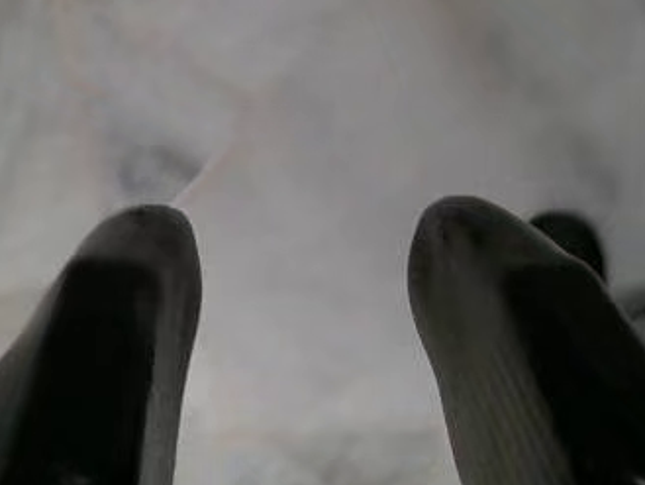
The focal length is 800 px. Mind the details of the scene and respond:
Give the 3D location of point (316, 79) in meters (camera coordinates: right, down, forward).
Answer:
(-0.005, -0.140, 0.676)

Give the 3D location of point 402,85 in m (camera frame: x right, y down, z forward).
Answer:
(0.067, -0.131, 0.665)

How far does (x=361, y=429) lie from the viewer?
699 mm

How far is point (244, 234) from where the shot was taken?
2.296ft

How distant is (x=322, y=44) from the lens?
67.2cm

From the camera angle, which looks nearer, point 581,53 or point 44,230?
point 581,53

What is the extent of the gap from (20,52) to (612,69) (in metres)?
0.526

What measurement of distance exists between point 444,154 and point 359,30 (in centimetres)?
12.6

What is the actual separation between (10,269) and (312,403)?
317 mm

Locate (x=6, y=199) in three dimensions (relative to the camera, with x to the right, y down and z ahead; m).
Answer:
(-0.305, -0.041, 0.744)

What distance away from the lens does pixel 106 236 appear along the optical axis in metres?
0.083

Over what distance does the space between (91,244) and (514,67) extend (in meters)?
0.612

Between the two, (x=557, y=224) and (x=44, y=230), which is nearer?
(x=557, y=224)

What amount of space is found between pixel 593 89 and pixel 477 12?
0.109 m

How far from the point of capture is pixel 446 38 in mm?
656

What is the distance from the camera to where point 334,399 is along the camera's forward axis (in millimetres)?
700

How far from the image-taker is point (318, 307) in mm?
695

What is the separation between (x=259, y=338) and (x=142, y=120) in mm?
222

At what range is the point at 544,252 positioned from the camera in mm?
82

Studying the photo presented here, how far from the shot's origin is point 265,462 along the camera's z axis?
2.351ft
